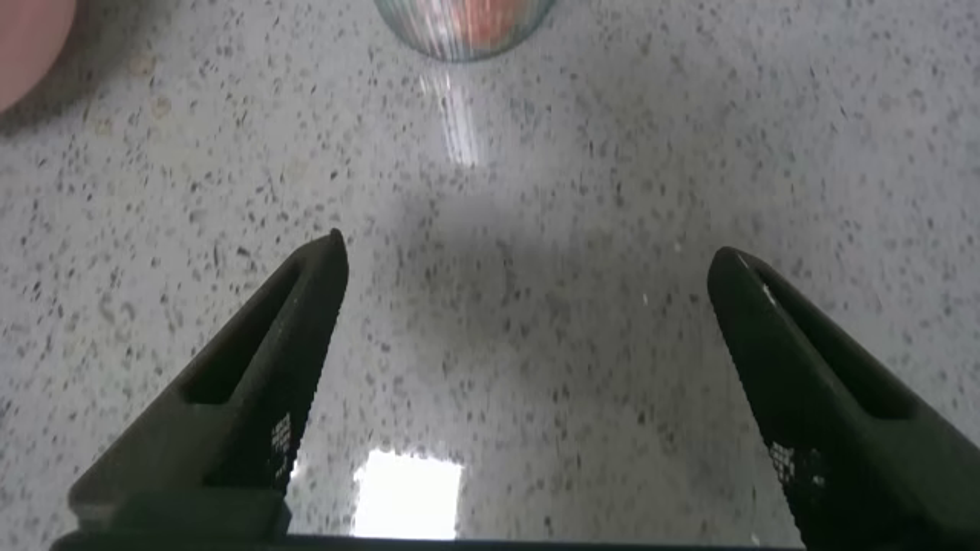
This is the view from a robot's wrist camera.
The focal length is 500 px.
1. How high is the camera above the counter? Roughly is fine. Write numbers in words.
One hundred eighty-two millimetres
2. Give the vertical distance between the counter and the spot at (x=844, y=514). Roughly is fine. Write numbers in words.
One hundred four millimetres
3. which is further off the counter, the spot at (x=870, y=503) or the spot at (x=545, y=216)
The spot at (x=870, y=503)
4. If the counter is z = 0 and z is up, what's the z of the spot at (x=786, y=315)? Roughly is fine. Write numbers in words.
Eighty-seven millimetres
